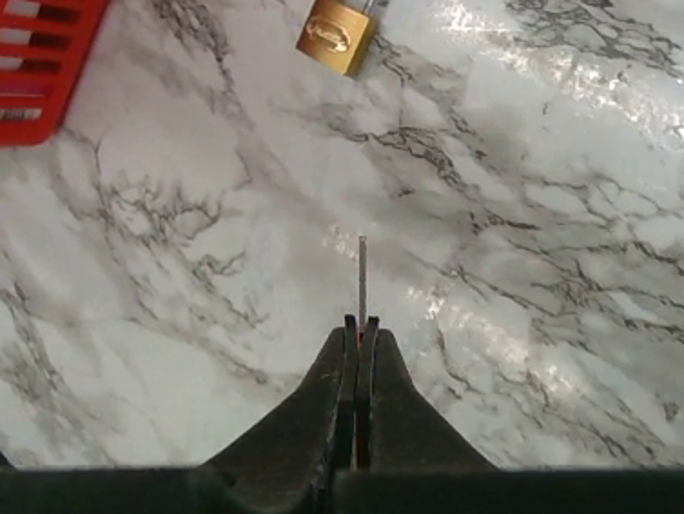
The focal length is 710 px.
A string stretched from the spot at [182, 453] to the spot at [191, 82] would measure 19.0 cm.
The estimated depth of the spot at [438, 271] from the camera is 29.1 cm.
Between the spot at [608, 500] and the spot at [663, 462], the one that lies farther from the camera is the spot at [663, 462].
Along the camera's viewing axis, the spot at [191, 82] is 36.0 cm out.
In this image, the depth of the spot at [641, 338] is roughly 24.8 cm.
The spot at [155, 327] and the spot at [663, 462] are 25.6 cm apart.
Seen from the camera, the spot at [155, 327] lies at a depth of 38.4 cm.
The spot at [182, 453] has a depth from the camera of 37.8 cm.
